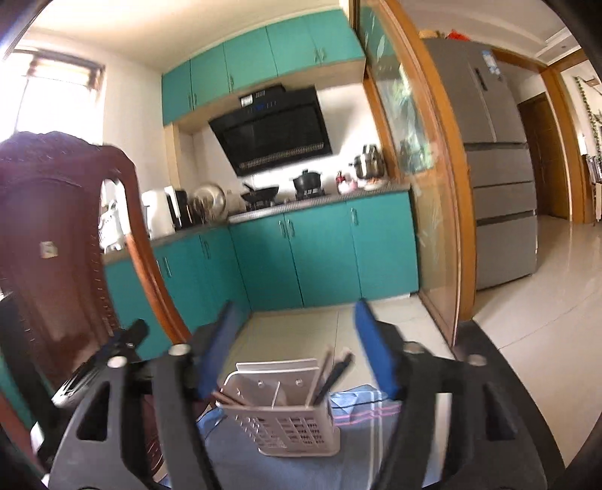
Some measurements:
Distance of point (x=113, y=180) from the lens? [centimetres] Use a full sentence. The camera sees point (x=113, y=180) at a depth of 31.4 cm.
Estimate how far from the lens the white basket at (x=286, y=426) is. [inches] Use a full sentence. Relative to the camera, the white basket at (x=286, y=426) sits at a depth of 9.3 in.
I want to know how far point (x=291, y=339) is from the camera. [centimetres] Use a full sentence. Point (x=291, y=339) sits 135.0 cm from the camera.
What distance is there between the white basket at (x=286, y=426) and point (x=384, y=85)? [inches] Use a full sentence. Going straight from the white basket at (x=286, y=426) to point (x=384, y=85) covers 70.1 in.
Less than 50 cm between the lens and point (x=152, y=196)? No.
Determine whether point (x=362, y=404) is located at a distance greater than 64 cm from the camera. No.
